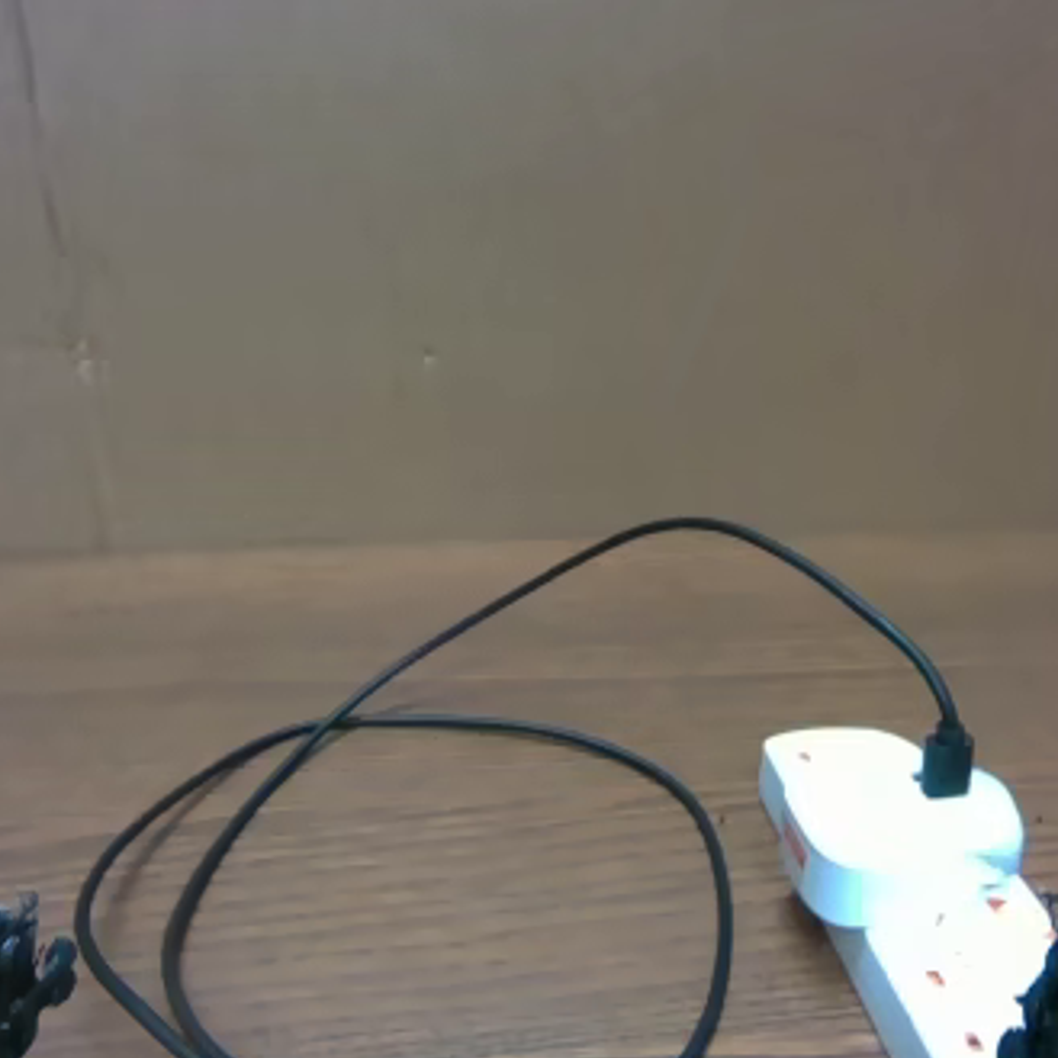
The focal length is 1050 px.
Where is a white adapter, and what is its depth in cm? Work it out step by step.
Position in the image: (898, 857)
Edges: (847, 971), (1023, 883)
Size in the image = √((1023 − 847)² + (971 − 883)²) = 197 px
Real size ≈ 6.0 cm
Depth = focal length × real size ÷ size in the image = 1050 × 6.0 ÷ 197 = 32.0 cm
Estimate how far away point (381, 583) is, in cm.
58.5
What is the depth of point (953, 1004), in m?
0.287
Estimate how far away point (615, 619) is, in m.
0.547
